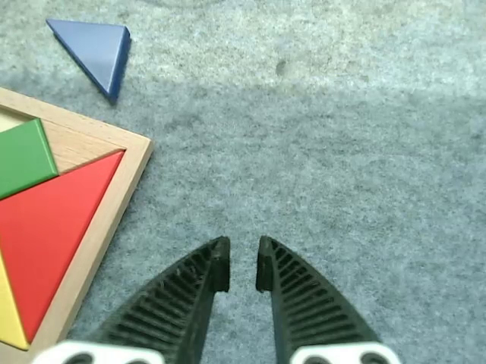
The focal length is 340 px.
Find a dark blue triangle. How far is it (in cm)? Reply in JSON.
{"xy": [99, 47], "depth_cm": 19.2}
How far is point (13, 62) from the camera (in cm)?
19.8
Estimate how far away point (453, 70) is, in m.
0.207
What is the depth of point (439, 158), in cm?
18.9
